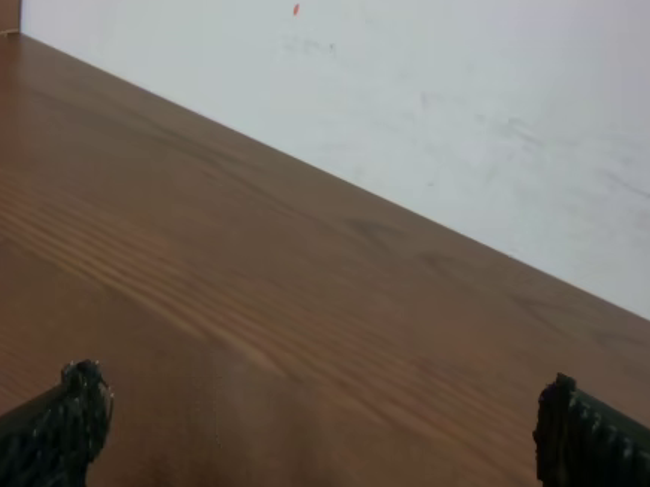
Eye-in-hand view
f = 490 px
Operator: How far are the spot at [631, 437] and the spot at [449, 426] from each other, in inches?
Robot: Around 11.3 inches.
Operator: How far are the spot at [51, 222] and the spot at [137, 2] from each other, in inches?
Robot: Around 14.0 inches.
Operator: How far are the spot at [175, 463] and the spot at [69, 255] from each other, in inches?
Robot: Around 6.8 inches.
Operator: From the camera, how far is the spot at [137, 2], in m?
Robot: 0.580 metres, roughly.
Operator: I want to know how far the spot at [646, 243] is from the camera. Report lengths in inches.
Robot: The spot at [646, 243] sits about 22.5 inches away.
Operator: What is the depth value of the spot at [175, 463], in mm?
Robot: It's 248 millimetres away.
